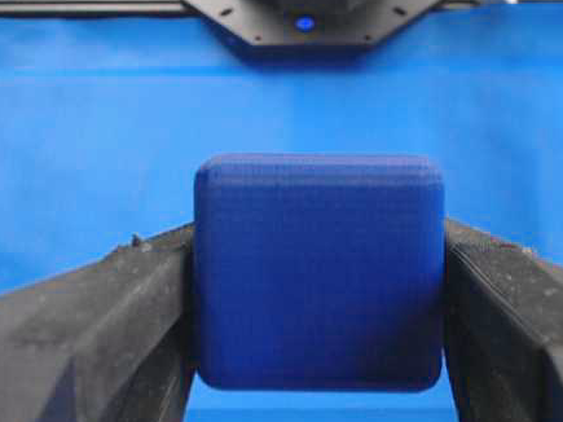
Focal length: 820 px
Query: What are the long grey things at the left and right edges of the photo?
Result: Gripper fingers
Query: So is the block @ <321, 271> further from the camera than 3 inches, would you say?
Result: yes
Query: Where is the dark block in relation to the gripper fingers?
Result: The block is between the two gripper fingers.
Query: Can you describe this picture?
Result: A dark blue block is held between two grey gripper fingers above a bright blue surface, with part of a dark device visible at the top.
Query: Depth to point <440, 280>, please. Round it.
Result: 5 inches
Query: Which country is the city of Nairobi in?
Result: Nairobi is in Kenya.
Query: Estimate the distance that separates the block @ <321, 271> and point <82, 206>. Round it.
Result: 16 inches
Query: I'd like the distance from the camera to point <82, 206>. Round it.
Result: 20 inches
